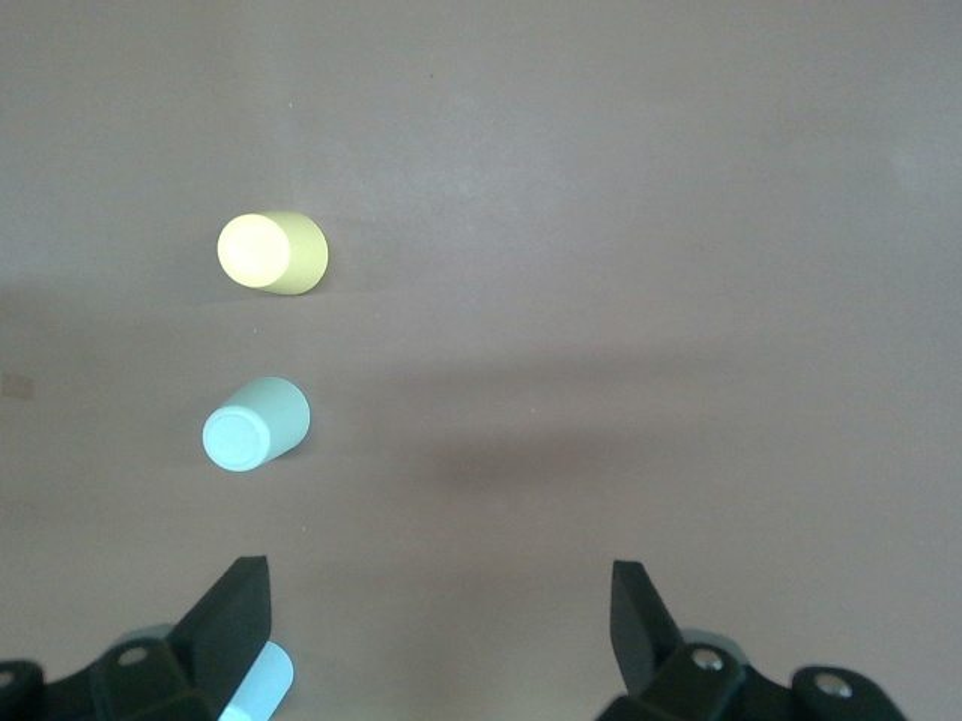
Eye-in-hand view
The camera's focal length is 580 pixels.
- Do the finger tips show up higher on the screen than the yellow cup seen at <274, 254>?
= no
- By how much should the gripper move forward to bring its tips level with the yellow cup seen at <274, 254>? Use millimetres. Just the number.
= 301
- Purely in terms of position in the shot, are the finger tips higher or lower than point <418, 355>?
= lower
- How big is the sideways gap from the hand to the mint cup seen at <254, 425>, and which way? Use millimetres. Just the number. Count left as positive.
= 171
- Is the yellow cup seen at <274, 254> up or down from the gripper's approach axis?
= up
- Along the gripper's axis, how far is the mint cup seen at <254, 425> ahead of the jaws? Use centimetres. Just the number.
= 30.4
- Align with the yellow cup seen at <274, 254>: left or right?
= left
